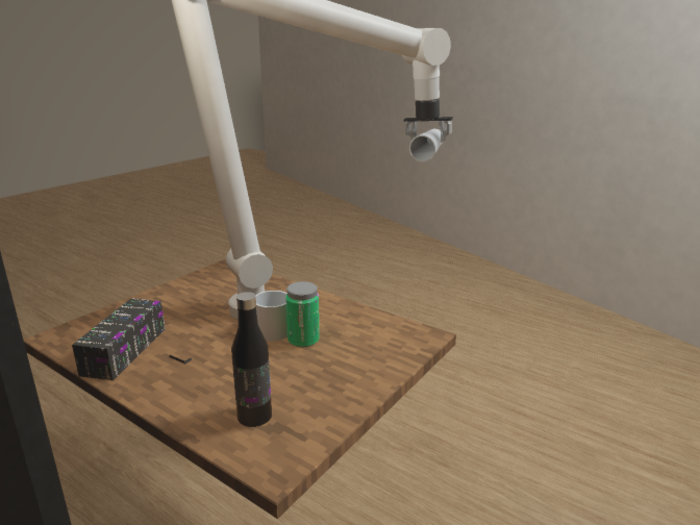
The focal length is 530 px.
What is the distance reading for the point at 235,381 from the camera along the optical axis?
0.869m

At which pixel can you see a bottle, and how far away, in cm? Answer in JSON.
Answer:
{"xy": [250, 366], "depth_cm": 84.5}

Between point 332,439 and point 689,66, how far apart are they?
2388 millimetres

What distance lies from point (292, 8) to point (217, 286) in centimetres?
71.0

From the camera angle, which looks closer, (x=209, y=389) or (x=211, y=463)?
(x=211, y=463)

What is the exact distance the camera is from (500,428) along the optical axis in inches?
78.37

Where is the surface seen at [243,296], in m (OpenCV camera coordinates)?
(-0.169, 0.054, 0.830)

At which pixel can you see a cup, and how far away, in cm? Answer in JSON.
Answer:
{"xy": [425, 146], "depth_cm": 141.1}

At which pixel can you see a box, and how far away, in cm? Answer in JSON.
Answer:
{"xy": [119, 339], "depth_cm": 101.5}

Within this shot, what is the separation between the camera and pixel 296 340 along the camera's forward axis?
43.97 inches

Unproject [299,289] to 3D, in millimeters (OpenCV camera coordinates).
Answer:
(-106, 56, 1100)

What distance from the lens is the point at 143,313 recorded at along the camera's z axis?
1.110 m

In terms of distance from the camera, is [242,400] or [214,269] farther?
[214,269]

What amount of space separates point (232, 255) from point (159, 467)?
3.222ft

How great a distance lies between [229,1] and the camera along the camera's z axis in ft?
3.275

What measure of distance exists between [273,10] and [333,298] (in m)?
0.671

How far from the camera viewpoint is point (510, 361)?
2409mm

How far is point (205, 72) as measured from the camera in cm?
100.9

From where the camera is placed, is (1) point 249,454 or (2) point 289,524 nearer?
(1) point 249,454

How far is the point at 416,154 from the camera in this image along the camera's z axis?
1.360 meters

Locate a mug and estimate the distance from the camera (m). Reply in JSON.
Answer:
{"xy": [272, 315], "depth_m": 1.126}
